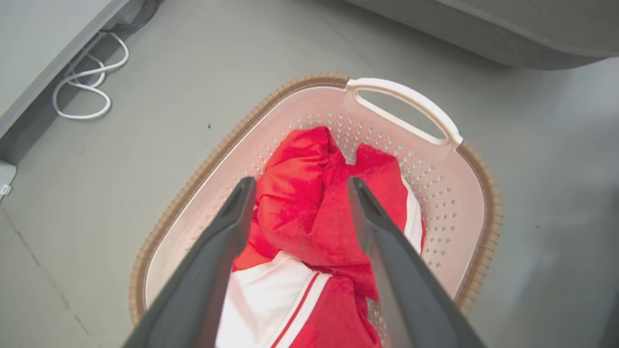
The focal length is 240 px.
the spot at (123, 181) observed depth: 40.2 cm
the spot at (189, 145) z distance from camera: 41.1 cm
Euclidean distance the spot at (123, 181) to the spot at (528, 169): 64.6 cm
Distance (the spot at (511, 335), the spot at (344, 86)): 36.4 cm
estimated 3D distance, the spot at (316, 222) to the spot at (112, 152): 42.9 cm
